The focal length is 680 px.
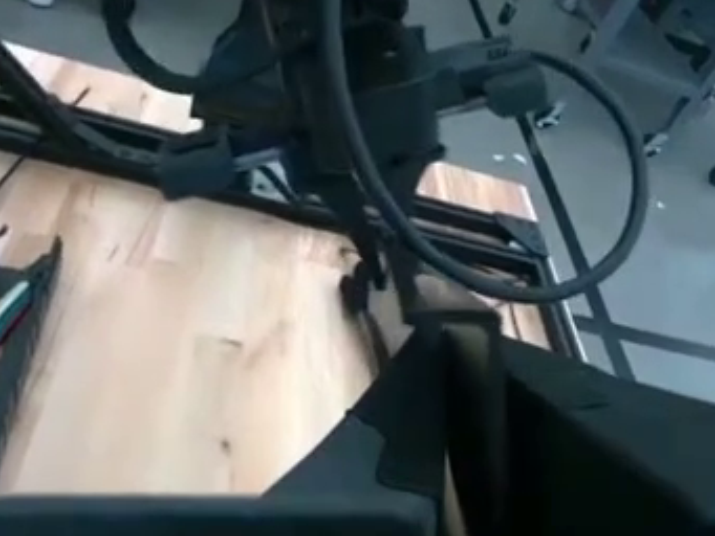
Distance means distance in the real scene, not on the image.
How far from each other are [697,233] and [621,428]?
3213 mm

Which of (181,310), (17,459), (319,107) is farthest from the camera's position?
(181,310)

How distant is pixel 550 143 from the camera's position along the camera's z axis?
3.041 meters

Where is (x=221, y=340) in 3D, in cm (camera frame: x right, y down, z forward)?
(-11.3, 6.0, 57.3)

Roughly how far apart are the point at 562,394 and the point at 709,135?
4.287 m

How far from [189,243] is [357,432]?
586mm

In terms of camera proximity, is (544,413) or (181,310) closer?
(544,413)

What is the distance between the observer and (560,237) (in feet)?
8.283

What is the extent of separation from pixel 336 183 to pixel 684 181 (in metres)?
3.359

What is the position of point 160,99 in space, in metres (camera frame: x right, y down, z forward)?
(-0.223, -0.192, 0.765)

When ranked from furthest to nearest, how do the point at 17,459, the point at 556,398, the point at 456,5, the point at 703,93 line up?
the point at 456,5, the point at 703,93, the point at 17,459, the point at 556,398

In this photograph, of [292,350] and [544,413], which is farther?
[292,350]

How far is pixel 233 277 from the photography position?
0.626 meters

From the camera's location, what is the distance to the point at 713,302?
2.565m

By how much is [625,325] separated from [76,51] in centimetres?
205.5

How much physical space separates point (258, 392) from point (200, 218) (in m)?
0.201

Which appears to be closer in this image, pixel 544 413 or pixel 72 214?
pixel 544 413

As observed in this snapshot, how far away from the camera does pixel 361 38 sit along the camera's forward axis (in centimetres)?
26.2

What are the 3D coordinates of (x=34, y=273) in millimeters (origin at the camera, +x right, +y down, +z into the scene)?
(-253, 3, 538)

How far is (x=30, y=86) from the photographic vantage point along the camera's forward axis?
1.968 feet

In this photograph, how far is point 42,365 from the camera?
1.651 ft

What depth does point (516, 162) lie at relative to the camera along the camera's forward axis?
9.228 feet

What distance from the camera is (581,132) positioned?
126.81 inches
